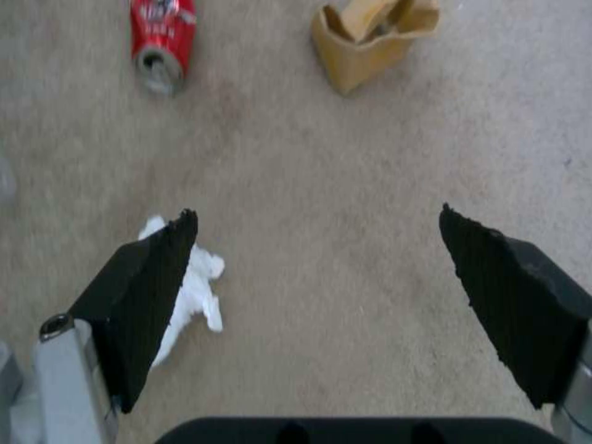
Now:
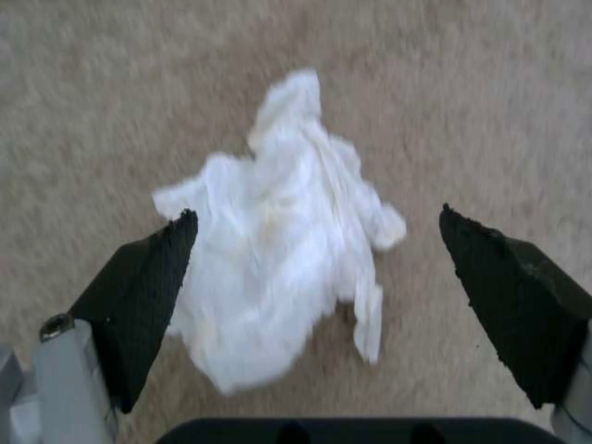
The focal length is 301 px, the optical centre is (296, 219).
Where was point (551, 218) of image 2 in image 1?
[299, 218]
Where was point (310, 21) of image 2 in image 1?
[155, 168]
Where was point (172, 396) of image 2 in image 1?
hidden
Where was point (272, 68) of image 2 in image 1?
[139, 207]
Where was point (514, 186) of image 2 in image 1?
[280, 210]
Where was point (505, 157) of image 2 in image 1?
[274, 197]
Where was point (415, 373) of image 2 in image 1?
[245, 325]
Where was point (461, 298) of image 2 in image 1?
[261, 280]
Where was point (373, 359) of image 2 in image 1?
[222, 330]
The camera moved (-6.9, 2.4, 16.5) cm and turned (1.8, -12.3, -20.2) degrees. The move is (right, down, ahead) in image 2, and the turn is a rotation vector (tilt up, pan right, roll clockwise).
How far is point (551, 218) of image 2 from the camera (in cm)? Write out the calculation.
In image 1: (299, 218)
Lens distortion: small
With the camera's turn undone = (299, 218) rotated by (-1.8, 12.3, 20.2) degrees = (362, 240)
Shift in x = 362 - 551 = -189 px
Pixels from centre = 362 - 296 = 66 px
Depth = (focal length × move right - pixels from centre × move ahead) / shift = (301 × (-6.9) - 66 × 16.5) / (-189) = (-2076.9 - 1089) / (-189) = -3165.9 / (-189) = 16.8 cm
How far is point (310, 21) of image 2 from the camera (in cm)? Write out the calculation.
In image 1: (155, 168)
Lens distortion: small, but non-square pixels can throw off triangulation
Estimated depth ≈ 18.8 cm
